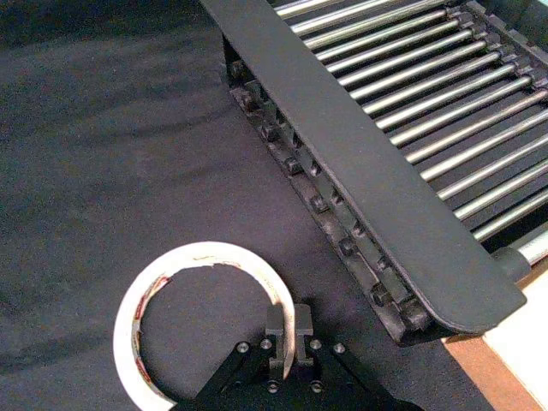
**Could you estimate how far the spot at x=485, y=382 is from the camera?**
16.5 cm.

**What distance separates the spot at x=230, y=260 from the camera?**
19.5 cm.

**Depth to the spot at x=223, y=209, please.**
21.5 cm.

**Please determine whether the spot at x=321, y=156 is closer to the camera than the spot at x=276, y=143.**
Yes.

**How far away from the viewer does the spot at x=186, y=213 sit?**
21.3 cm.

